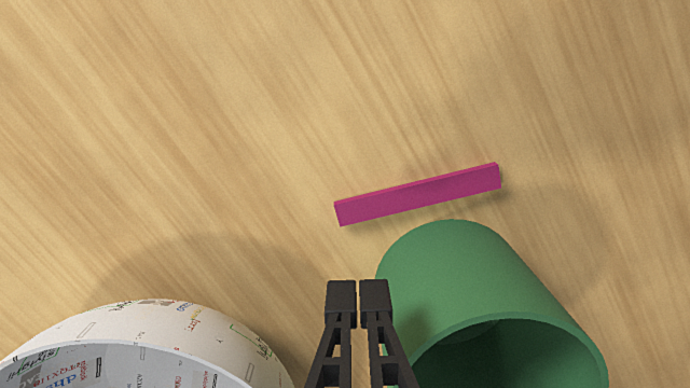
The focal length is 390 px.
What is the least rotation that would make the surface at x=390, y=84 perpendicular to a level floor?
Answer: ~90 deg
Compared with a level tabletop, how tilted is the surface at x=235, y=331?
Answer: ~70 deg
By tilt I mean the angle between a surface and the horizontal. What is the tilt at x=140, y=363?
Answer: ~0 deg
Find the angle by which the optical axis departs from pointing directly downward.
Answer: ~20 deg
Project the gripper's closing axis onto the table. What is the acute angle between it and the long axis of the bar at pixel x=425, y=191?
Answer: ~12 deg
